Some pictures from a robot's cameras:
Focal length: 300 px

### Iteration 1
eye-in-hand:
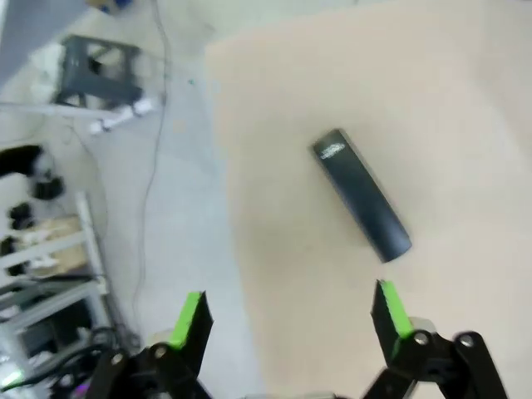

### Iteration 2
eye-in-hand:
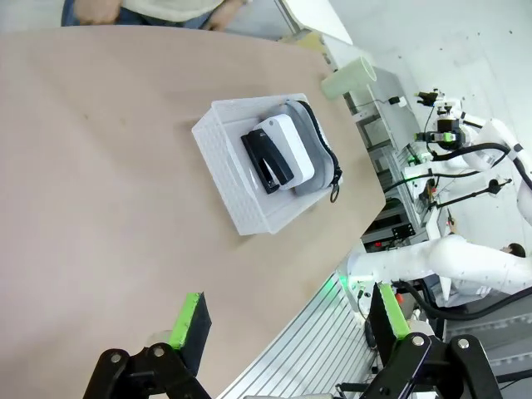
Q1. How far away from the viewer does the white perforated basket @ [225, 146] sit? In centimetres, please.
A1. 42.9 cm.

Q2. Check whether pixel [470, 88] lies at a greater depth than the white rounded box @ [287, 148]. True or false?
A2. True.

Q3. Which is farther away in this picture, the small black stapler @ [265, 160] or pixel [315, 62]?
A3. Pixel [315, 62].

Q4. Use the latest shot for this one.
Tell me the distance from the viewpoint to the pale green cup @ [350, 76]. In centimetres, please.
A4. 81.4 cm.

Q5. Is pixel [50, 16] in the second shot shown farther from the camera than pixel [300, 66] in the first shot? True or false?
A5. True.

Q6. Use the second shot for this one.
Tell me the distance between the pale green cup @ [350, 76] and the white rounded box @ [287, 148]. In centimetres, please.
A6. 44.3 cm.

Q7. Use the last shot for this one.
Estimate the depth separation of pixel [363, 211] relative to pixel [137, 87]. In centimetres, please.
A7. 43.5 cm.

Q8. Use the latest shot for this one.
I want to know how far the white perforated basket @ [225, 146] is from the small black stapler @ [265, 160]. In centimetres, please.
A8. 12.2 cm.

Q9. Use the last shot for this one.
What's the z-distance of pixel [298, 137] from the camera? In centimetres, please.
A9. 55.5 cm.

